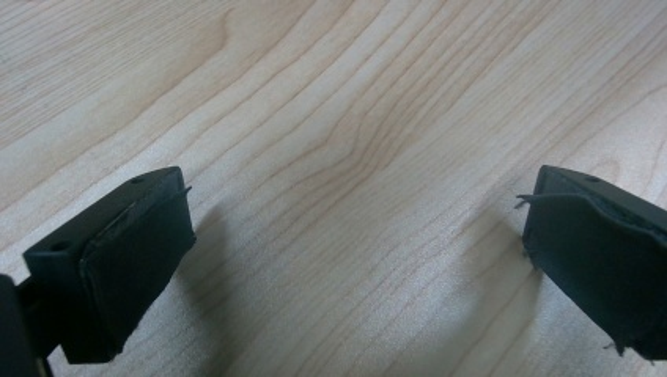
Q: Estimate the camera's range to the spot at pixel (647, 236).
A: 0.057 metres
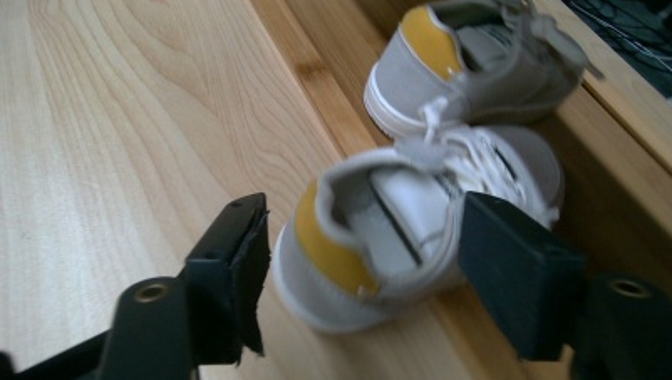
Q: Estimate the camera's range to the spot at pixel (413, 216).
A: 0.155 metres
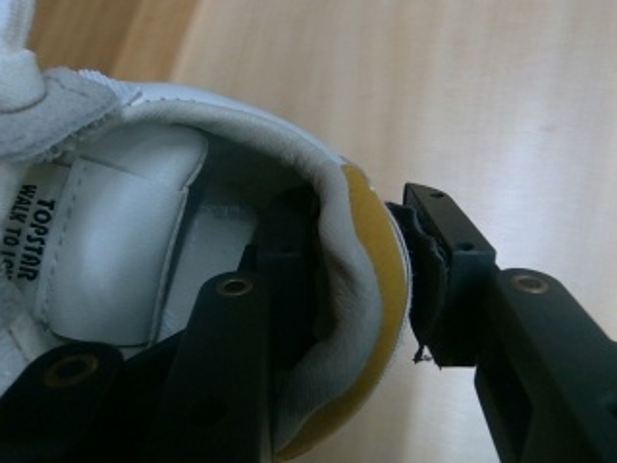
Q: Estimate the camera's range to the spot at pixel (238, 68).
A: 0.182 metres
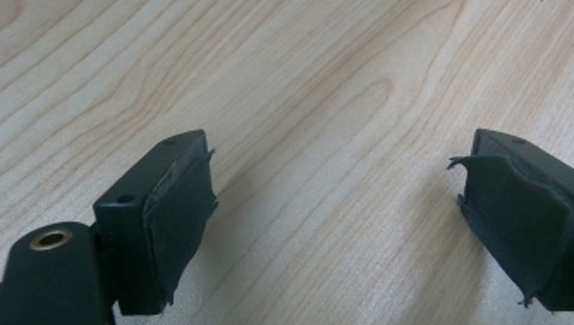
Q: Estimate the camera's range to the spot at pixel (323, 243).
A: 0.101 metres
